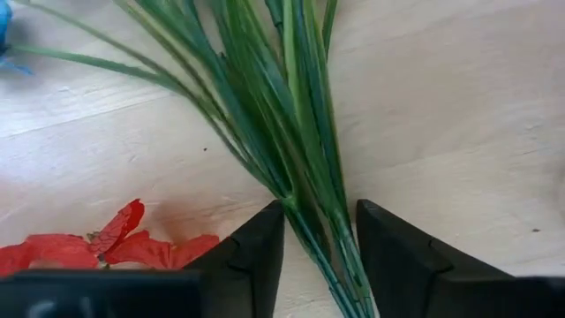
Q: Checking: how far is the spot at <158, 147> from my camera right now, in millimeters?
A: 107 millimeters
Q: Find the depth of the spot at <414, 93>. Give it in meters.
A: 0.105 meters
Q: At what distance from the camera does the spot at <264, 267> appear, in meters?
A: 0.070 meters
